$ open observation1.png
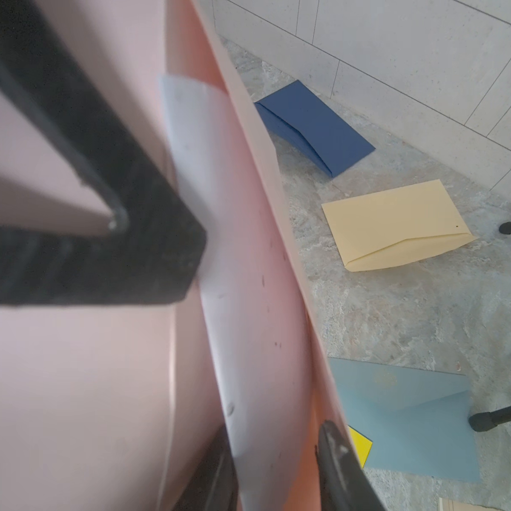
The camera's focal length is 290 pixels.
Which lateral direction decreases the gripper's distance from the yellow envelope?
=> right
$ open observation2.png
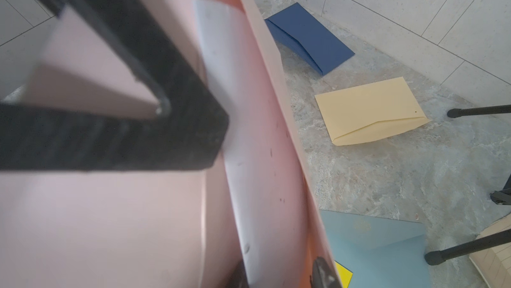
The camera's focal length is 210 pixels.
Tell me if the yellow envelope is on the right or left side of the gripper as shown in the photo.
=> right
